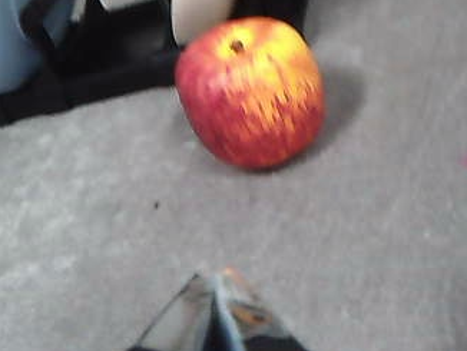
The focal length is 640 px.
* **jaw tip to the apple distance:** 172 mm
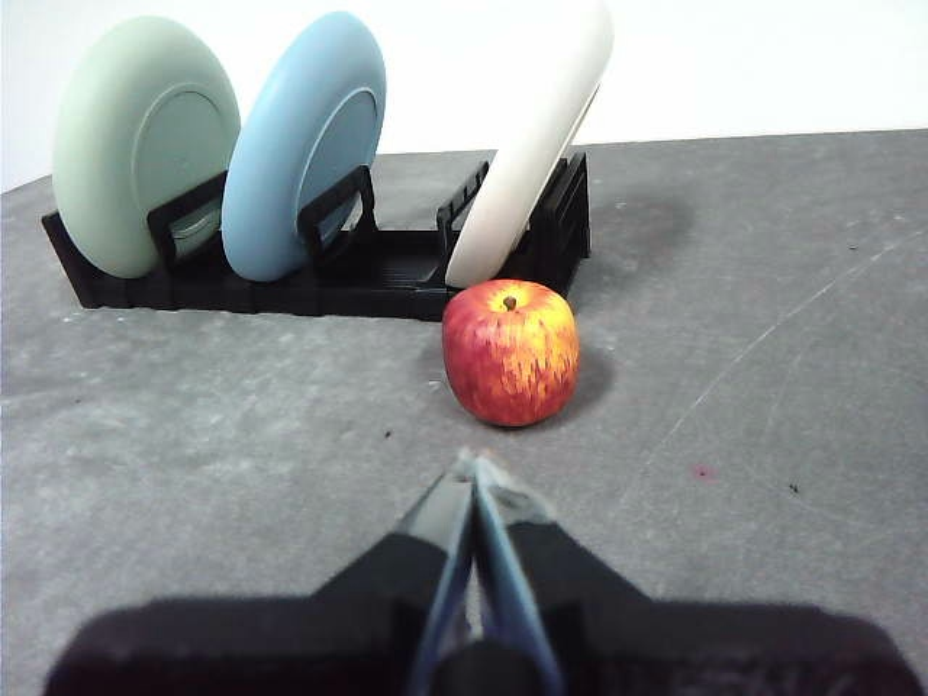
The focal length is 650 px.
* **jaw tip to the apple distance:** 173 mm
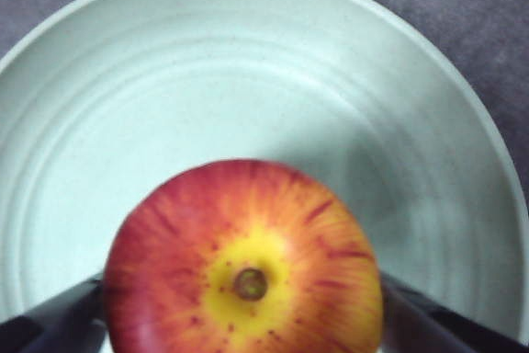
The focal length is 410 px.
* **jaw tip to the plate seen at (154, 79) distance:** 80 mm
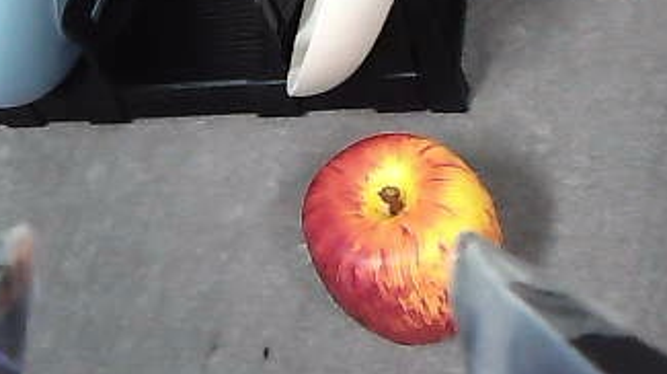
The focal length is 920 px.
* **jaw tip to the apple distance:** 203 mm
